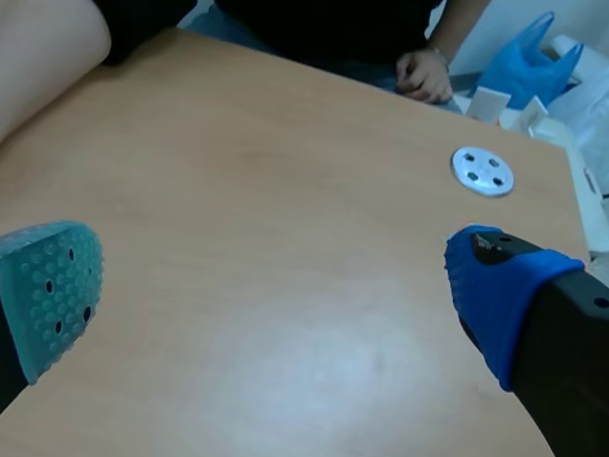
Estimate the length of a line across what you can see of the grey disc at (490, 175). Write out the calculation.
Actual size ≈ 7.2 cm
Edges: (452, 156), (512, 186)
Apparent size = sqrt((512 - 452)^2 + (186 - 156)^2) = 67 px
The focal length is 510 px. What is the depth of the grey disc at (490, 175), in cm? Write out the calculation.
Depth = focal length * actual size / apparent size = 510 * 7.2 / 67 = 54.8 cm
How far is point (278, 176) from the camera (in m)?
0.485
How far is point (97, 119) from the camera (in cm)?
47.7
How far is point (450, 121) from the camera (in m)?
0.604
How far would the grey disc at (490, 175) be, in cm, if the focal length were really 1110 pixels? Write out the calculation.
Depth = focal length * actual size / apparent size = 1110 * 7.2 / 67 = 119.3 cm
